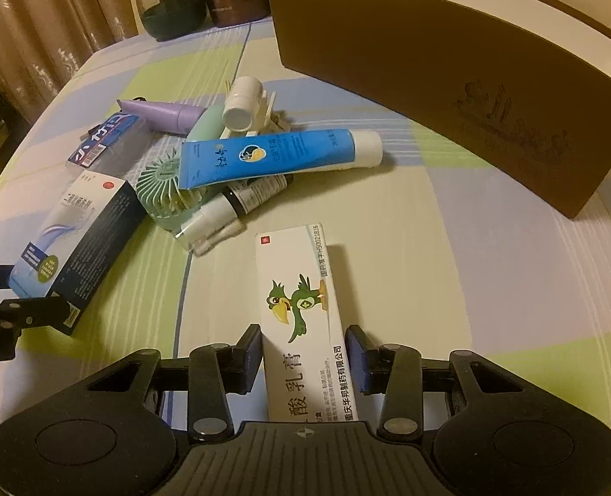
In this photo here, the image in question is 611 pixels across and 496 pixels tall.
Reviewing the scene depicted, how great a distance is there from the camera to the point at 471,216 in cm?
20.4

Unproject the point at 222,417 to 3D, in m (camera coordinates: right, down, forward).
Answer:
(-0.017, 0.035, 0.060)

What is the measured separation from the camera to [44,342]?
185mm

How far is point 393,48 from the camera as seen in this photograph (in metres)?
0.22

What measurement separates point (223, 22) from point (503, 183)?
501mm

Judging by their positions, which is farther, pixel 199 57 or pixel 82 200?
pixel 199 57

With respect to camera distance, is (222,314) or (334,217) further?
(334,217)

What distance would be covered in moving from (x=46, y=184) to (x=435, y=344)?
0.42 meters

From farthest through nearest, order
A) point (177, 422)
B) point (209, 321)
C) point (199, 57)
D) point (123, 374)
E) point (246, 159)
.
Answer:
point (199, 57) > point (246, 159) > point (209, 321) > point (177, 422) > point (123, 374)

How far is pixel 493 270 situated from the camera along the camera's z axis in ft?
0.59

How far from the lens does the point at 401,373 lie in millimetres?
79

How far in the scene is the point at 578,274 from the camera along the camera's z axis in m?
0.17

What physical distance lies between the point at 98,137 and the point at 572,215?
16.64 inches

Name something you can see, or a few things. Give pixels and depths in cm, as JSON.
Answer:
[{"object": "counter", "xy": [458, 280], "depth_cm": 18.1}, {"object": "brown box", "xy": [436, 84], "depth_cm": 21.4}, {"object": "small spray bottle", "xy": [214, 224], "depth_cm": 20.7}, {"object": "white bottle", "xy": [240, 104], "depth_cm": 21.8}, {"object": "blue tube", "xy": [271, 156], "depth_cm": 21.0}, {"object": "green bird", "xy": [301, 293], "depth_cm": 13.9}]

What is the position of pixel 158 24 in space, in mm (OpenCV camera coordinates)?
(-256, -395, 429)

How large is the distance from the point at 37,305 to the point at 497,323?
0.896 ft

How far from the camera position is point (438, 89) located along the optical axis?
0.22 meters

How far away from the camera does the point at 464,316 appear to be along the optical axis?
169mm
